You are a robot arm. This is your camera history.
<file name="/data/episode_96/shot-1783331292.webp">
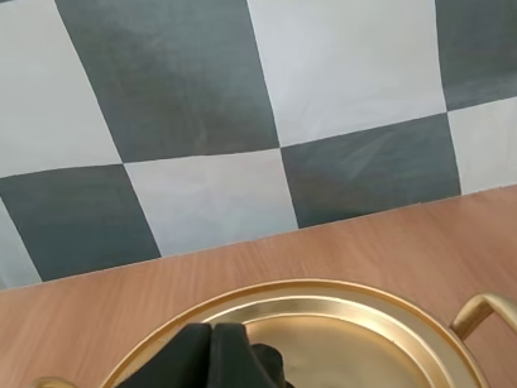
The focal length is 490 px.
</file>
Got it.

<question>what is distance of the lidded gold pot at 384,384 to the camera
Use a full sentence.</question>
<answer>The lidded gold pot at 384,384 sits 20.5 cm from the camera.</answer>
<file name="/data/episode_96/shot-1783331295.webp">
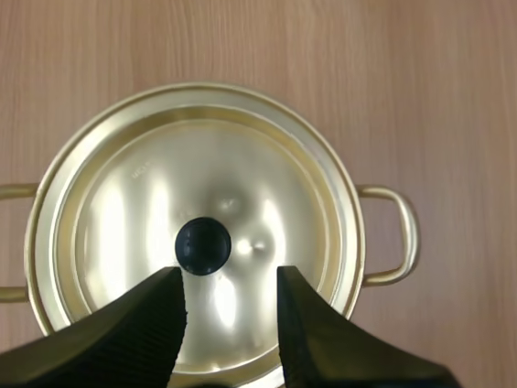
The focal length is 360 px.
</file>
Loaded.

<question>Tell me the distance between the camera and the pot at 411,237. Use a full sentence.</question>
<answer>The pot at 411,237 sits 17.8 cm from the camera.</answer>
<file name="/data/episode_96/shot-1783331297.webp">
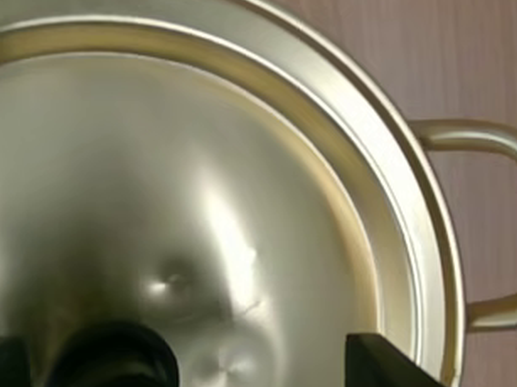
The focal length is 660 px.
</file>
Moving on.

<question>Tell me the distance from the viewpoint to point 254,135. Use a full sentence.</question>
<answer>Judging by eye, point 254,135 is 14.6 cm from the camera.</answer>
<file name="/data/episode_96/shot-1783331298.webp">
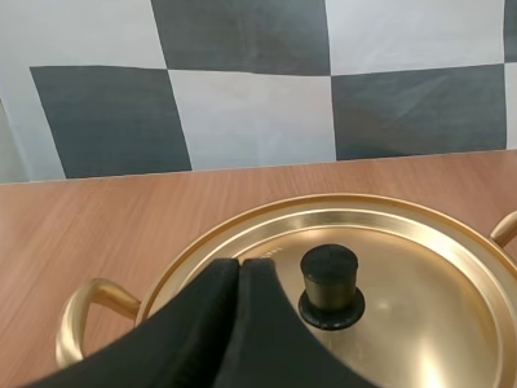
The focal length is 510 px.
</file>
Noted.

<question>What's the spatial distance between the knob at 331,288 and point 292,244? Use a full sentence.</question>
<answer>The Euclidean distance from the knob at 331,288 to point 292,244 measures 6.7 cm.</answer>
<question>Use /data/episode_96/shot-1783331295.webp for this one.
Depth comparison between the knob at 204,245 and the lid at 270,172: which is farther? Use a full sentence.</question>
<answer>When the knob at 204,245 and the lid at 270,172 are compared by camera distance, the farther is the lid.</answer>
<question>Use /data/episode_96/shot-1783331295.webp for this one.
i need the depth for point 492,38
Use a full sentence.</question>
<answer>From where the picture was taken, point 492,38 is about 30.3 cm away.</answer>
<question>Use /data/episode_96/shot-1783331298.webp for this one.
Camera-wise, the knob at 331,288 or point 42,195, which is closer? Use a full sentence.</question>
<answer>The knob at 331,288 and point 42,195 differ in depth, and the closer of them is the knob at 331,288.</answer>
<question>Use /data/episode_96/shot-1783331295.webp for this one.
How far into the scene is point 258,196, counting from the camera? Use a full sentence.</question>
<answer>The picture puts point 258,196 at a depth of 19.3 cm.</answer>
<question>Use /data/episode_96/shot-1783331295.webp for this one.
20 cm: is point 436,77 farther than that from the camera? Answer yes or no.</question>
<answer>Yes.</answer>
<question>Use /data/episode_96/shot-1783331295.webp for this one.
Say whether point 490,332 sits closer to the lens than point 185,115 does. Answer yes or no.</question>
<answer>No.</answer>
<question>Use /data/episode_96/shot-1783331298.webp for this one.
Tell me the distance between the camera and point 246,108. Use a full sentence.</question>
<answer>Point 246,108 lies at roughly 47.3 cm from the camera.</answer>
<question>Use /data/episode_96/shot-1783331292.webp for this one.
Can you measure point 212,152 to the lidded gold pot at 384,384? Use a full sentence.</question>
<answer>The actual distance between point 212,152 and the lidded gold pot at 384,384 is close to 29.8 cm.</answer>
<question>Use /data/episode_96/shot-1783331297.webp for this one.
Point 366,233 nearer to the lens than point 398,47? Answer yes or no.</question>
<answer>Yes.</answer>
